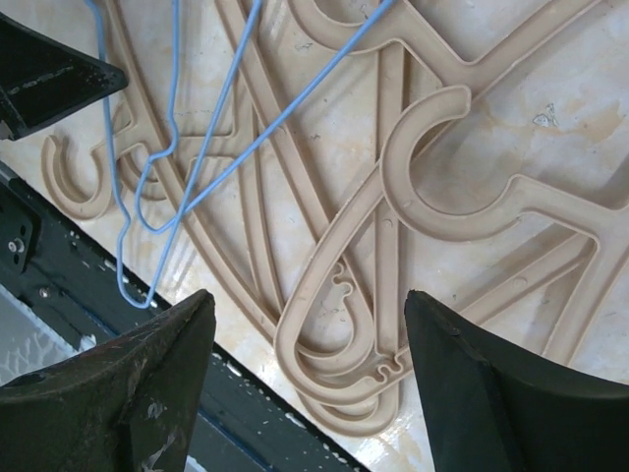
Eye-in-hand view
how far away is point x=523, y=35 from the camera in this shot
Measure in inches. The depth is 8.2 in.
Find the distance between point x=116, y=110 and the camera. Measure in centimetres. Estimated at 32.1 cm.
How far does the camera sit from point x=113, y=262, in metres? The depth is 0.371 m.
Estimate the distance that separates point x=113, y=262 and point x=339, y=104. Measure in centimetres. Close to 24.4 cm.
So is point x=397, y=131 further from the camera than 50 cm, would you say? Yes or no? no
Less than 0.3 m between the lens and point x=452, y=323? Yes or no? yes
